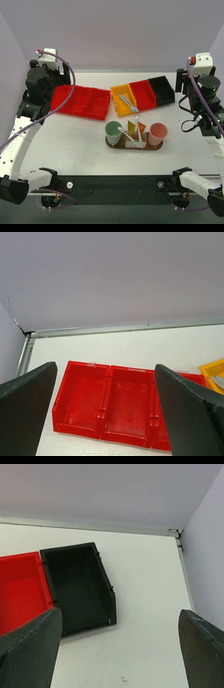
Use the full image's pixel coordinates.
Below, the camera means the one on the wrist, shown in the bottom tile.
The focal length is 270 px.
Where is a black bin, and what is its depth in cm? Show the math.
Location: (78, 583)
Edge pixels: (70, 546), (91, 628)
Apparent size = sqrt((91 - 70)^2 + (628 - 546)^2) = 85 px
True size: about 18.0 cm
Depth = focal length * true size / apparent size = 270 * 18.0 / 85 = 57.2 cm
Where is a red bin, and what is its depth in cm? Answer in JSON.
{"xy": [13, 591], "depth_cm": 57.6}
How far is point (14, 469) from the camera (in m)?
0.584
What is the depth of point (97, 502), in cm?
68.3
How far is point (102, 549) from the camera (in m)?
0.688
